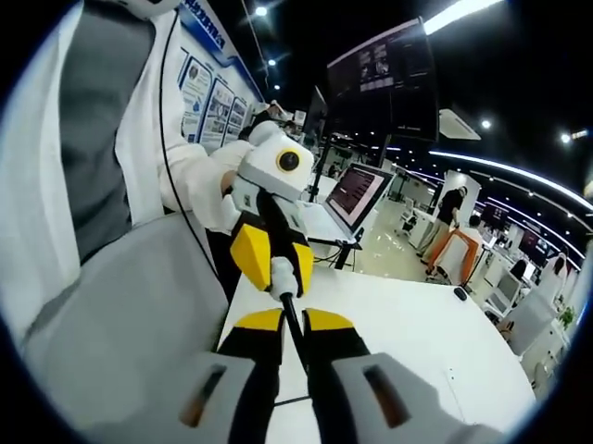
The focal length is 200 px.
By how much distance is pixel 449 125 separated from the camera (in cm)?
213.0

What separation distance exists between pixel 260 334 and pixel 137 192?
24.7cm

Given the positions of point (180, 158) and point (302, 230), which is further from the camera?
point (180, 158)

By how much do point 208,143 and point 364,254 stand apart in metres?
2.938

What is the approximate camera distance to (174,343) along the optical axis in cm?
22.5

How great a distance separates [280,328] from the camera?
8.8cm

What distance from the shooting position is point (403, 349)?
1.254 ft

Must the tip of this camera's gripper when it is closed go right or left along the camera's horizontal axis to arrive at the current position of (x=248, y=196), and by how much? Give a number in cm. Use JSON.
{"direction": "left", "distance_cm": 4.9}

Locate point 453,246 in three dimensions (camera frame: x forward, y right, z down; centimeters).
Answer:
(200.7, 214.3, 31.4)

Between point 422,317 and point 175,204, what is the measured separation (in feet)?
2.543

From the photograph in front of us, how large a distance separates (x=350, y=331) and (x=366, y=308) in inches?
20.82

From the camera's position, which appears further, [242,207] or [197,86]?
[197,86]

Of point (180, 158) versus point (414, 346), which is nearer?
point (180, 158)

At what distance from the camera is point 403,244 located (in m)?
3.833

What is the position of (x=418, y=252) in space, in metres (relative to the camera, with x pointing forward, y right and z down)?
(3.501, 2.574, 0.602)

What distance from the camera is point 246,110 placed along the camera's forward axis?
3623 mm

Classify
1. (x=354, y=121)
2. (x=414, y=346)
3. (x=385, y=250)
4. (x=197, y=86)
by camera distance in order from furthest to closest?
1. (x=385, y=250)
2. (x=197, y=86)
3. (x=354, y=121)
4. (x=414, y=346)

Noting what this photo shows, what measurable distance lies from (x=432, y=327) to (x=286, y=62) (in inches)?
167.73

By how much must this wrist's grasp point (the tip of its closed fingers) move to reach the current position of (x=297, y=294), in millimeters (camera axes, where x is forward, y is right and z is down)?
(5, -2, -12)

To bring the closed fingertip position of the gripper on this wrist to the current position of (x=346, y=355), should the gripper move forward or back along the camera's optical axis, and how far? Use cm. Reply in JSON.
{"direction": "back", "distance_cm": 6.6}

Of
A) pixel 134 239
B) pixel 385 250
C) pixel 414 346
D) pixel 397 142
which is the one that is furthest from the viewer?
pixel 397 142

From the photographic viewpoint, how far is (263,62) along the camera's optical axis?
291.5cm

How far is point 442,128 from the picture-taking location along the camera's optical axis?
2.402 m

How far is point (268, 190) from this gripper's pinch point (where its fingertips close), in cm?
13.8

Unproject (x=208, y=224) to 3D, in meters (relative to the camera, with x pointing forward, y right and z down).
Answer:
(0.267, -0.126, 0.001)

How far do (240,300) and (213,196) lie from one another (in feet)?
0.968

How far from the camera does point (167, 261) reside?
251mm
